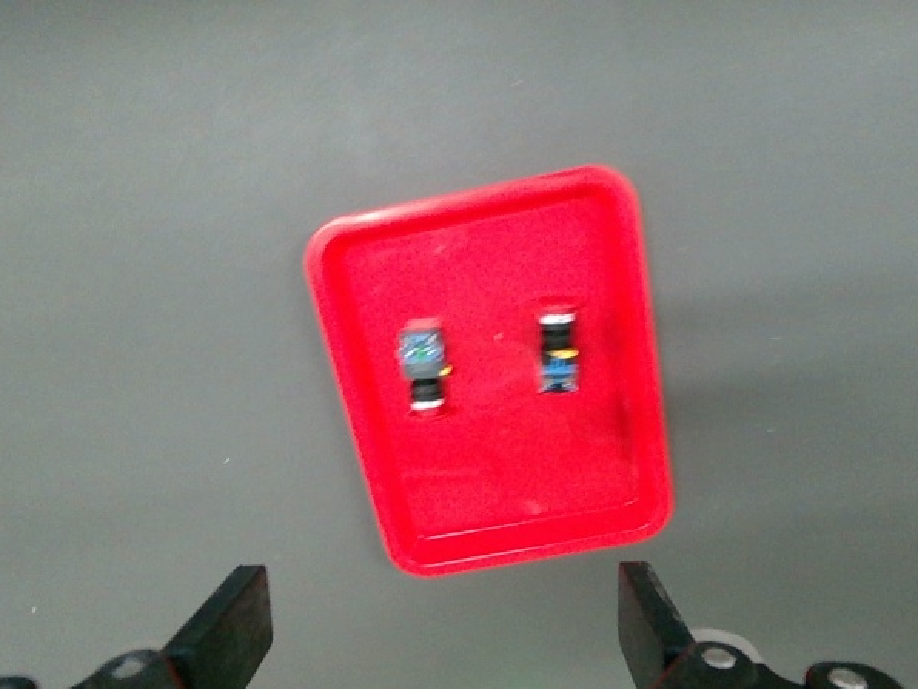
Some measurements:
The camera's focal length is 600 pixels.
**Figure out whether the red tray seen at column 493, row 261 lies left or right of the hand.
(A) right (B) left**
(A)

**how far do the fingers have to go forward to get to the red tray
(A) 0.594 metres (B) 0.349 metres**
(B)

**how about the red tray, up or down from the tool axis in the gripper cam?
(A) up (B) down**
(A)

